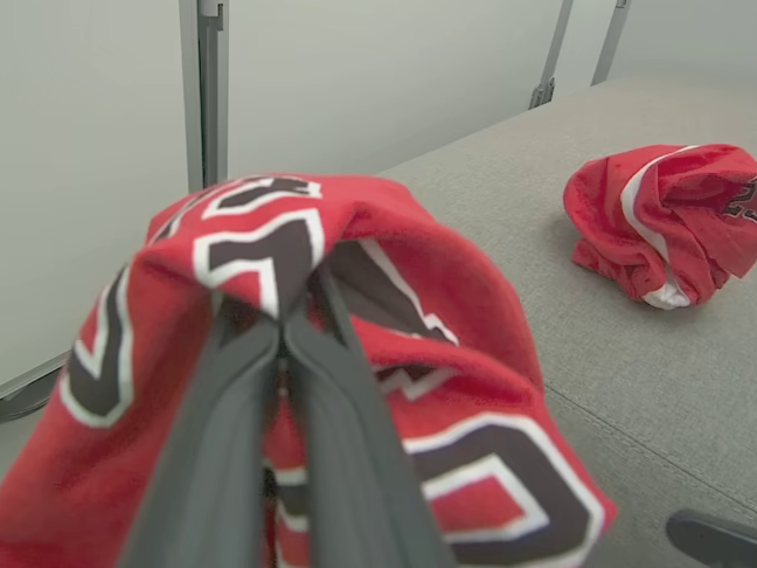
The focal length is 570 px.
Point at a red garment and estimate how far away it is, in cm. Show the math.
Location: (676, 209)
Edge pixels: (669, 145), (693, 302)
Size in pixels = √((693 - 669)² + (302 - 145)²) = 159 px
Actual size ≈ 11.6 cm
Distance from the camera = focal length · actual size / size in pixels = 570 · 11.6 / 159 = 41.6 cm
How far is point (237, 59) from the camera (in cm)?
78.5
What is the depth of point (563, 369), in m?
0.416
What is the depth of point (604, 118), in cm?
79.9
